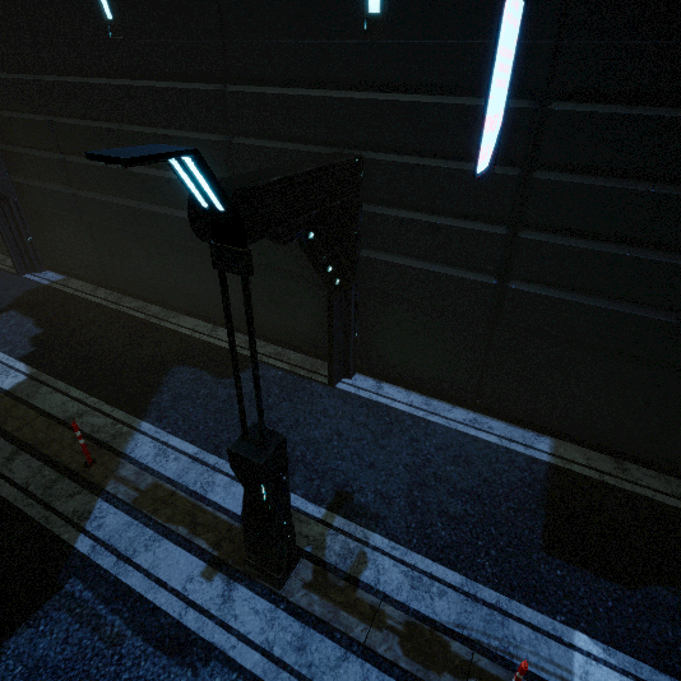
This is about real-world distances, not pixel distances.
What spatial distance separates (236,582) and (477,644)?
3.29m

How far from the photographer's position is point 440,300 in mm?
7843

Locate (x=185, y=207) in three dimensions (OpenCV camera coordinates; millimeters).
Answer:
(-3741, -3260, 9981)

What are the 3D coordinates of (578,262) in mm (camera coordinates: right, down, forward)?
(3843, -1269, 6314)

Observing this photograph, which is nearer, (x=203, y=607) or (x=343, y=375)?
(x=203, y=607)

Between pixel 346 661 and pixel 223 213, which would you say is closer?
pixel 223 213

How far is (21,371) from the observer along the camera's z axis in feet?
32.5

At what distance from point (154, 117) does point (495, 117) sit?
7623mm

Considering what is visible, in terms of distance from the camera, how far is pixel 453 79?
6116mm

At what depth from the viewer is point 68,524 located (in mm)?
6704

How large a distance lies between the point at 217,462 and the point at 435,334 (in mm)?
4906

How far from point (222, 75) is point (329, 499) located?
8.31 m

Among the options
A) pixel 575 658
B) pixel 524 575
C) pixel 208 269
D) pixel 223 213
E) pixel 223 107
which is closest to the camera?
pixel 223 213

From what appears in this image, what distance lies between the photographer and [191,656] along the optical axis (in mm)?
5252

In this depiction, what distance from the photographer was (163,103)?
347 inches

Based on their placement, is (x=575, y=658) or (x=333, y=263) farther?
(x=333, y=263)

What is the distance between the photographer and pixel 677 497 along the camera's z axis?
697 centimetres

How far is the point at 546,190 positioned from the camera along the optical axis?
19.8 feet

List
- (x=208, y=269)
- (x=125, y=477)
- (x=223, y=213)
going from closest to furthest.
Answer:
(x=223, y=213), (x=125, y=477), (x=208, y=269)

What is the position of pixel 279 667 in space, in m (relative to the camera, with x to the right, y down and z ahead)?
(-0.70, 3.88, 5.13)

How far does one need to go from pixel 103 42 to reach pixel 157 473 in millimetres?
9358

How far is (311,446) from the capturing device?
798cm

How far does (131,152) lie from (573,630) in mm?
7129
